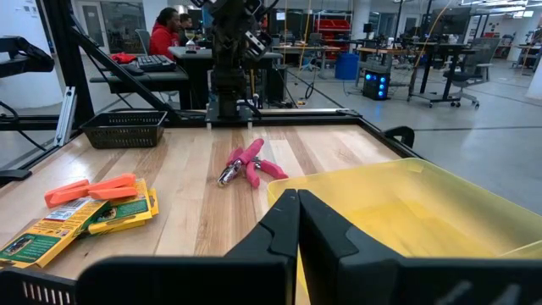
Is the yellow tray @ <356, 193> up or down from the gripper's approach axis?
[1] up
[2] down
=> 2
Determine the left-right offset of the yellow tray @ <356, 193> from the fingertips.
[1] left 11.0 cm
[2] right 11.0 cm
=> 2
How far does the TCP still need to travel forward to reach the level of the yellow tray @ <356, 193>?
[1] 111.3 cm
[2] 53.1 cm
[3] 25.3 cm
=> 3
